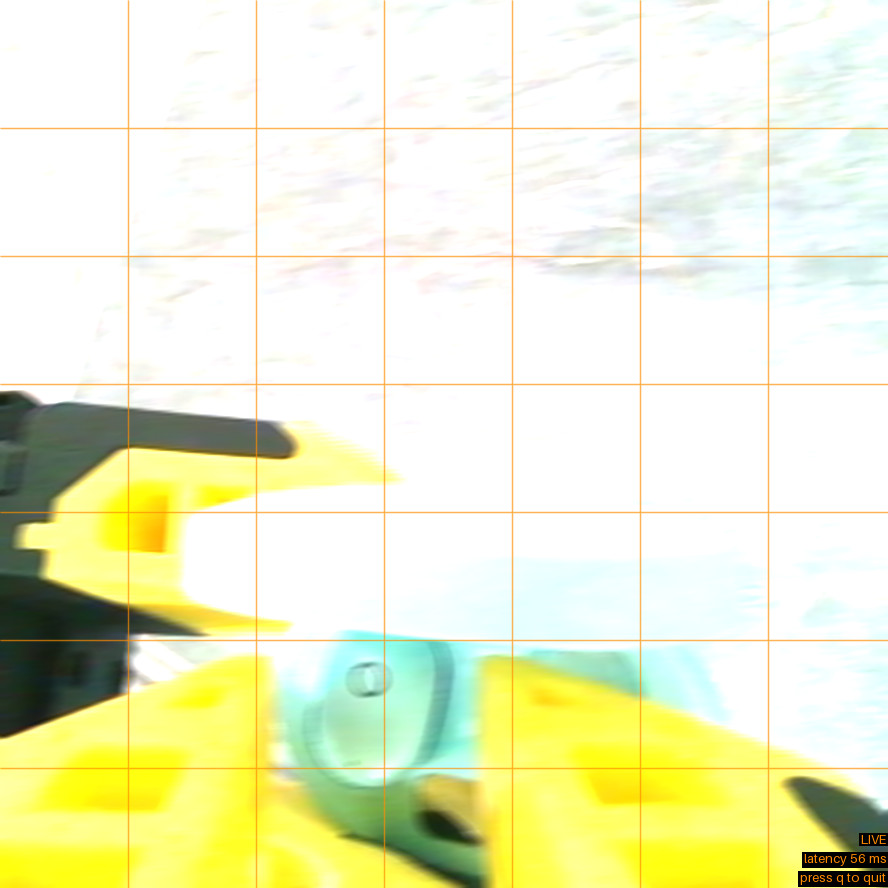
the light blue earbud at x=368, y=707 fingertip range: 0.012 meters
